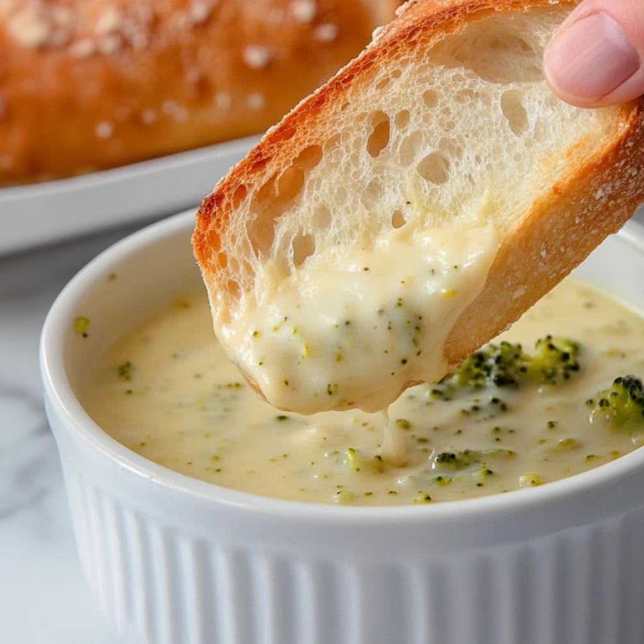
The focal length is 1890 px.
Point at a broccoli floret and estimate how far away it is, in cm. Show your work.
Pixel: (516, 364)
Edge pixels: (435, 389), (578, 354)
Apparent size = √((578 - 435)² + (389 - 354)²) = 147 px
Physical size ≈ 2.3 cm
Distance from the camera = focal length · physical size / apparent size = 1890 · 2.3 / 147 = 29.6 cm
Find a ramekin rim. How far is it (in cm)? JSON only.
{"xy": [397, 512], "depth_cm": 24.6}
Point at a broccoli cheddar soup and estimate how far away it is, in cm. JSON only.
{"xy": [428, 433], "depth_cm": 28.6}
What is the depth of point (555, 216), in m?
0.258
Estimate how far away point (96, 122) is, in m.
0.413
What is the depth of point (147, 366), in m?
0.308
